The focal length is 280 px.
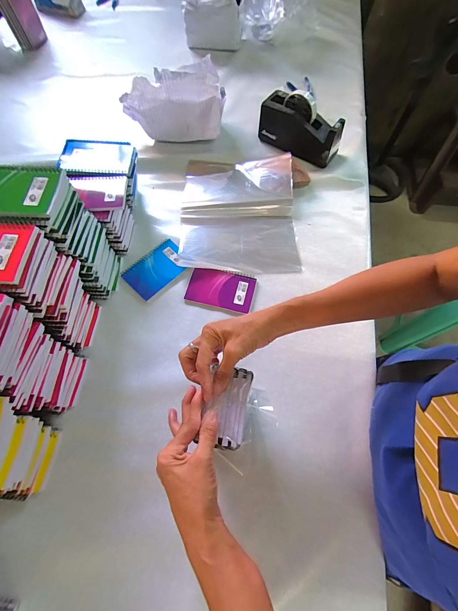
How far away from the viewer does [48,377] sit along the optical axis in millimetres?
419

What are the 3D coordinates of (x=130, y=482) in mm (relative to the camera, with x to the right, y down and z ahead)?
(-153, 274, 434)

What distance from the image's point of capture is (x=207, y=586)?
24.3 centimetres

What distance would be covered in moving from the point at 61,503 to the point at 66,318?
0.275 m

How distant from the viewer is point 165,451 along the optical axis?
1.010 ft

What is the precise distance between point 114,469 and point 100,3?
165.2 centimetres

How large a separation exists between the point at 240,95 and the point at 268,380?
827mm

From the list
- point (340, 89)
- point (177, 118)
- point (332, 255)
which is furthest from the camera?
point (340, 89)

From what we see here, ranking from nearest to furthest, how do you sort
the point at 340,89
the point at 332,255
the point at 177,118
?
1. the point at 332,255
2. the point at 177,118
3. the point at 340,89

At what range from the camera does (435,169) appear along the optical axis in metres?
1.707

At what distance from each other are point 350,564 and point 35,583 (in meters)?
0.431

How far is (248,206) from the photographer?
2.155ft

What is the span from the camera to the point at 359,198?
0.677 m

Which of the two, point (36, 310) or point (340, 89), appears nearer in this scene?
point (36, 310)

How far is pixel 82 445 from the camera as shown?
18.02 inches

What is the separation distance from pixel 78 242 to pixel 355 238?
0.564 m

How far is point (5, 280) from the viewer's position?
325mm

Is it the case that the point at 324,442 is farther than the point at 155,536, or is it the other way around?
the point at 324,442

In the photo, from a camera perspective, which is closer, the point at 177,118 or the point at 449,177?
the point at 177,118

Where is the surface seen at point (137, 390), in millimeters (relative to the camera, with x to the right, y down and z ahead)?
(-159, 147, 487)

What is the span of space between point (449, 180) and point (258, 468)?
6.858ft

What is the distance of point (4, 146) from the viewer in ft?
2.614

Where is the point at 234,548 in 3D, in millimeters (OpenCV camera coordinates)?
(5, 234, 271)
